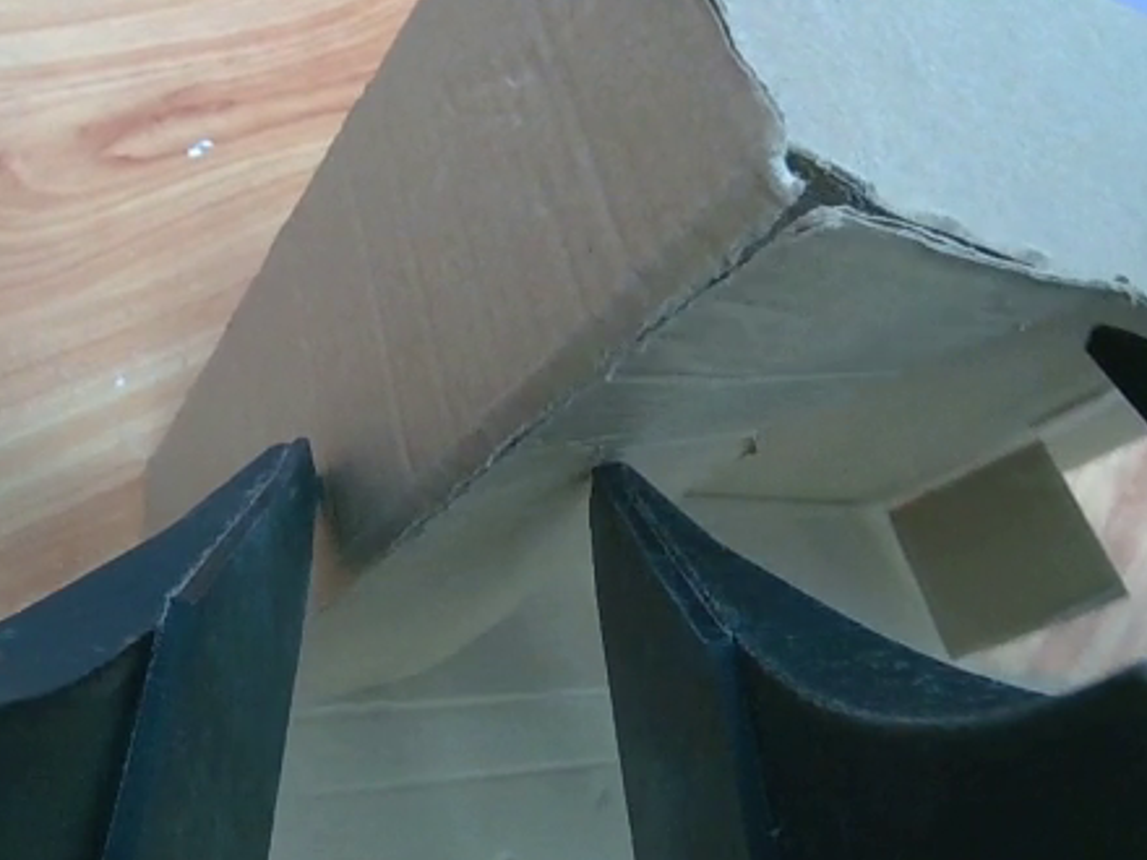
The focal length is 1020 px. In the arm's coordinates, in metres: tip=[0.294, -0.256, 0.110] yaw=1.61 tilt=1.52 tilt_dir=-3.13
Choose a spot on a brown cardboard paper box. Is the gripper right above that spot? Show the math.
Brown cardboard paper box: at (741, 178)
Going straight down, the gripper lands at: (448, 477)
Error right in the picture ≈ -0.007 m (measured parallel to the ground, though from here the point appears right of the landing spot)
Error up in the picture ≈ -0.008 m (measured parallel to the ground, though from here the point appears above the landing spot)
Picture right, in the arm's axes = (cos(yaw), sin(yaw)) = (cos(1.61), sin(1.61)) = (-0.039, 0.999)
Picture up, in the arm's axes = (-sin(yaw), cos(yaw)) = (-0.999, -0.039)
Move = error right · picture right + error up · picture up = -0.007 · (-0.039, 0.999) + (-0.008) · (-0.999, -0.039) = (0.008, -0.007) m
Goal = tip + move = (0.294, -0.256) + (0.008, -0.007) = (0.302, -0.263) m
Length of the move = √(0.008² + (-0.007)²) = 0.011 m
Lined up (within 0.02 m)? 0.011 < 0.02, so yes
